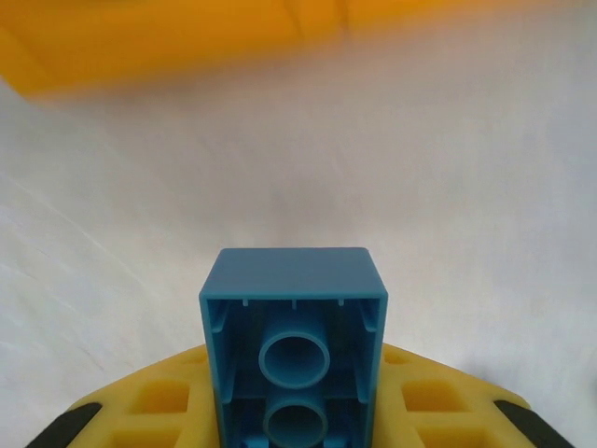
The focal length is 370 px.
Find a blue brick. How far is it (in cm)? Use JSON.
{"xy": [295, 316], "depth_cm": 6.7}
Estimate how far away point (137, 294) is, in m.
0.167
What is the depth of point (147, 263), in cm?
16.6
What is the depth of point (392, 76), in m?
0.158
